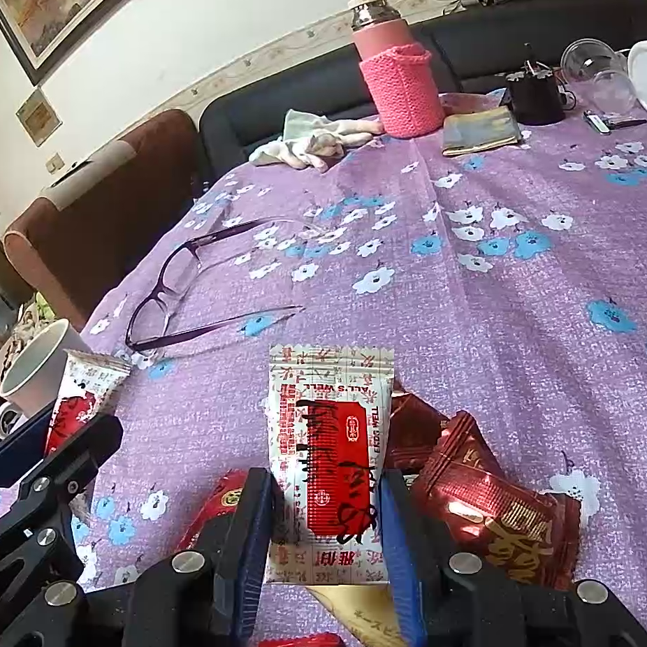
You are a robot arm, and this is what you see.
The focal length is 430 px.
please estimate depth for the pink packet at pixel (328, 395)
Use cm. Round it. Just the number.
13

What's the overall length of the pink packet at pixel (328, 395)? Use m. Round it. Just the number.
0.07

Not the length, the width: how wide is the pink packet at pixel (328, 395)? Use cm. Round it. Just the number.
3

